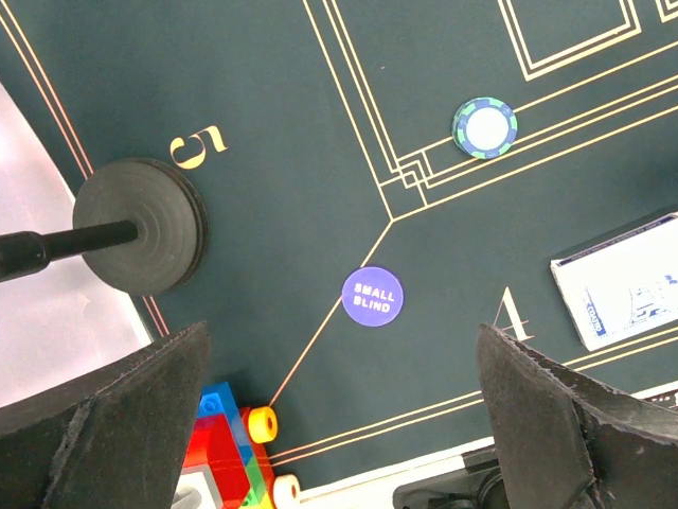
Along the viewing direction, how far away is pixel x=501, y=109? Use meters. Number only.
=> 0.301
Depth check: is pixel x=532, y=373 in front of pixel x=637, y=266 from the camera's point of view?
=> Yes
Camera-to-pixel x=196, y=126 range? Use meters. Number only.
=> 0.356
